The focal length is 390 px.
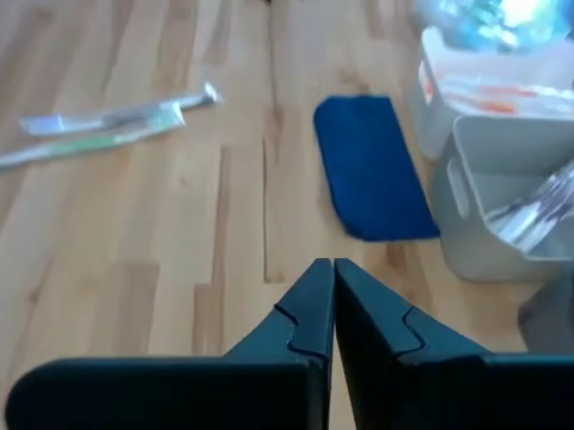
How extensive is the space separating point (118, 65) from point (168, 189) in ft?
0.639

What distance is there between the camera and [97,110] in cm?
42.1

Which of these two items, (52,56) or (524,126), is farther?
(52,56)

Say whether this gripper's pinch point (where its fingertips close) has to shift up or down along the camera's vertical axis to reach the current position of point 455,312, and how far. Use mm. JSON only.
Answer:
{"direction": "down", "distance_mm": 67}

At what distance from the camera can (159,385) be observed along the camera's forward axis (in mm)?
35

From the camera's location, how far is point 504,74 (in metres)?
0.455

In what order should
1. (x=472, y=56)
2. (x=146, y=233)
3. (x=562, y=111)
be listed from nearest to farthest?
(x=146, y=233) → (x=562, y=111) → (x=472, y=56)

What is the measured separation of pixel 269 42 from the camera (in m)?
0.512

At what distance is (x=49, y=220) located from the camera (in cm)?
34.7

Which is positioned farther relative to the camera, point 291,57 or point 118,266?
point 291,57

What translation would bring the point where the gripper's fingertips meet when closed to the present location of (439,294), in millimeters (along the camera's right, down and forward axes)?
(120, 53, 229)

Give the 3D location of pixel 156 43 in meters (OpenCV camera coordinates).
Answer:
(-0.164, -0.215, 0.491)

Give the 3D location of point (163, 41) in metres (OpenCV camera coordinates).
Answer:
(-0.156, -0.220, 0.493)

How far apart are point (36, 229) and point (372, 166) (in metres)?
0.318

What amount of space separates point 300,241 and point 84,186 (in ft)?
0.681

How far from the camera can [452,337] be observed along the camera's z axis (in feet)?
0.206

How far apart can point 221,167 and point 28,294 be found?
0.194 meters

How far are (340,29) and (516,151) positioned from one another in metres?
0.299

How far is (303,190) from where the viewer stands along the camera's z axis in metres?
0.387

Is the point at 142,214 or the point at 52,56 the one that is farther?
the point at 52,56

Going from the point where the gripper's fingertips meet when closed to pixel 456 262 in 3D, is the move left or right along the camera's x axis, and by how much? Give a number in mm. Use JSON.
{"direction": "right", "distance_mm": 136}

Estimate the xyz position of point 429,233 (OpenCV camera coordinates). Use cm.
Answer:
(13.7, 1.8, 36.6)

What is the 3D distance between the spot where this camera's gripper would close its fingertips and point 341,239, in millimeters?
254

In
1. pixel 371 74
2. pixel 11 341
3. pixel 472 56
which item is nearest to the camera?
pixel 11 341

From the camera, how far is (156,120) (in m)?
0.415

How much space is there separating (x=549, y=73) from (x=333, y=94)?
0.869 ft

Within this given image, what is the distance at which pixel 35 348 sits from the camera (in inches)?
11.45
